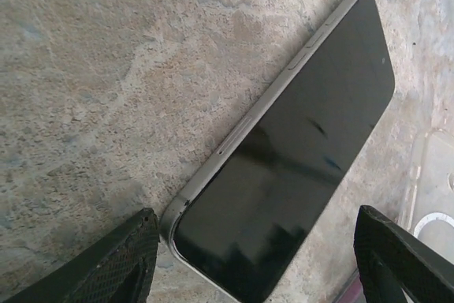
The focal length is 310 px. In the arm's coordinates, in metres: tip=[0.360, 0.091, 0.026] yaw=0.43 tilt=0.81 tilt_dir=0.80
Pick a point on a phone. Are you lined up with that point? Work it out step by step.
Phone: at (240, 218)
Spot straight below the gripper: (222, 205)
Offset right in the picture ≈ 0.008 m
Offset up in the picture ≈ -0.008 m
Picture right, in the arm's axes = (cos(yaw), sin(yaw)) = (cos(0.43), sin(0.43)) = (0.909, 0.417)
Picture up, in the arm's axes = (-sin(yaw), cos(yaw)) = (-0.417, 0.909)
Move = offset right × picture right + offset up × picture up = 0.008 × (0.909, 0.417) + (-0.008) × (-0.417, 0.909) = (0.011, -0.004) m
New position = tip + move = (0.360, 0.091) + (0.011, -0.004) = (0.371, 0.087) m
Distance to move = √(0.011² + (-0.004)²) = 0.012 m
Lined up (within 0.02 m)? 0.012 < 0.02, so yes
